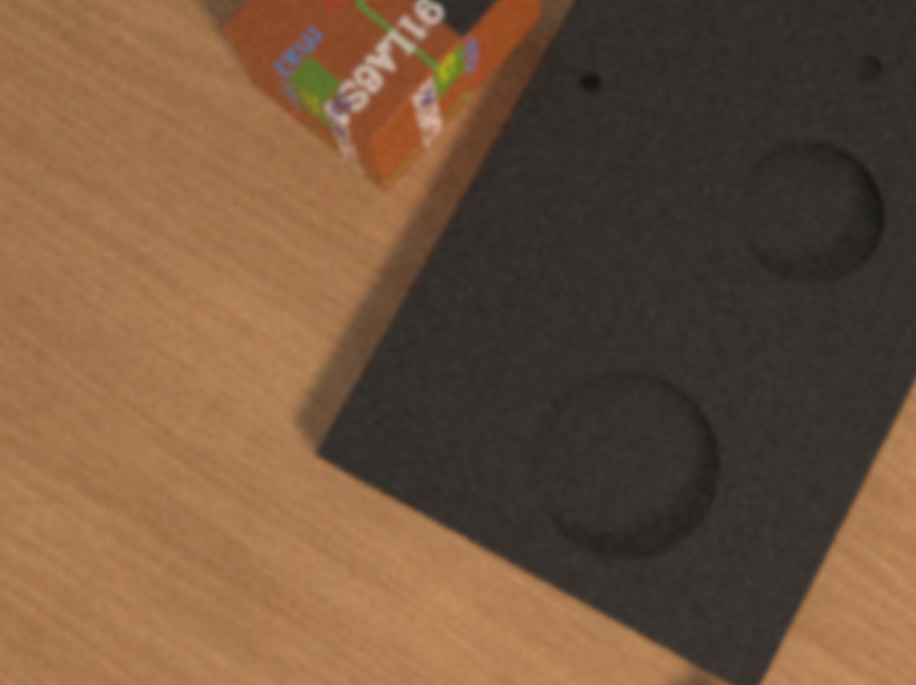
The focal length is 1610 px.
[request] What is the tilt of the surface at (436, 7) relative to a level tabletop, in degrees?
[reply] Approx. 0 deg.
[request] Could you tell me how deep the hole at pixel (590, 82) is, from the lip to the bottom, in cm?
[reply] Approx. 0.6 cm.
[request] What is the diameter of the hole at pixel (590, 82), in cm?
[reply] Approx. 0.7 cm.
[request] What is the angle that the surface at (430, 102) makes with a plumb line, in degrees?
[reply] Approx. 0 deg.
